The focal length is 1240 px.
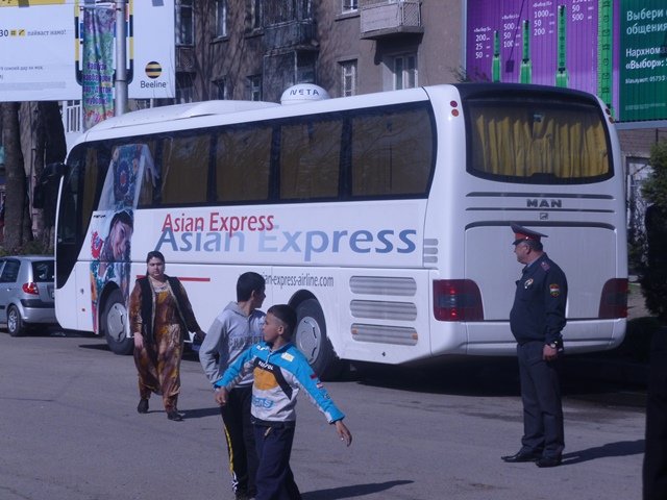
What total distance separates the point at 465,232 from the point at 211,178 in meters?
5.16

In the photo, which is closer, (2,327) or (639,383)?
(639,383)

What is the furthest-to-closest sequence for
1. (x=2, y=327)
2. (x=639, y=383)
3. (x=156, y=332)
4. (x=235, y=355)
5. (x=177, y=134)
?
(x=2, y=327)
(x=177, y=134)
(x=639, y=383)
(x=156, y=332)
(x=235, y=355)

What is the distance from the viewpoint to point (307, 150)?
15.7m

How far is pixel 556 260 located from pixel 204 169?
582 cm

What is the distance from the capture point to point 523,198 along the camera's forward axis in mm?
13781

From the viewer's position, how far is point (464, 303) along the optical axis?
44.0 ft

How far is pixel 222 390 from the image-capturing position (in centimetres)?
773

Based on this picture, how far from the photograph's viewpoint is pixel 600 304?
1423cm

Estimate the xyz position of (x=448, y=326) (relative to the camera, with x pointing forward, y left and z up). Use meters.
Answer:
(13.38, -1.24, -0.83)

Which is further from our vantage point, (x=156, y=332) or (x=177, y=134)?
(x=177, y=134)

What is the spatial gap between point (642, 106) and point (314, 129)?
32.8ft

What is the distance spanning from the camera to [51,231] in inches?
1362

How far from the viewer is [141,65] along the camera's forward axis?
28.1 meters

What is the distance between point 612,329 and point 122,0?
14.7 m

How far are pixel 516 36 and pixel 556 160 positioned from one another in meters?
12.6

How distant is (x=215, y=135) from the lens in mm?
17500

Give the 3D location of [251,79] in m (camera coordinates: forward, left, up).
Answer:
(42.00, 2.77, 5.76)

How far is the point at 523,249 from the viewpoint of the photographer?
9.84 metres

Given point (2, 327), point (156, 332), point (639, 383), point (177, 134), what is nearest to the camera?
point (156, 332)

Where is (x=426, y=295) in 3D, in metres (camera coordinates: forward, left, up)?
(13.65, -1.03, -0.50)

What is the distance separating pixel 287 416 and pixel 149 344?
205 inches

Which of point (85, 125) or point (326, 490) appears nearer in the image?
point (326, 490)
